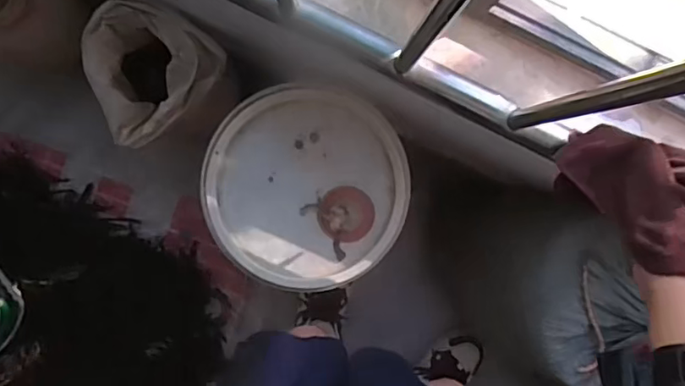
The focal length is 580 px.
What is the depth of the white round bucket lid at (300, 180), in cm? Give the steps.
Endpoints: (200, 187), (410, 187)
Physical span ~ 31.7 cm
Span in pixels = 410 - 200 = 210 px
Depth = focal length * physical span / span in pixels = 580 * 31.7 / 210 = 87.6 cm
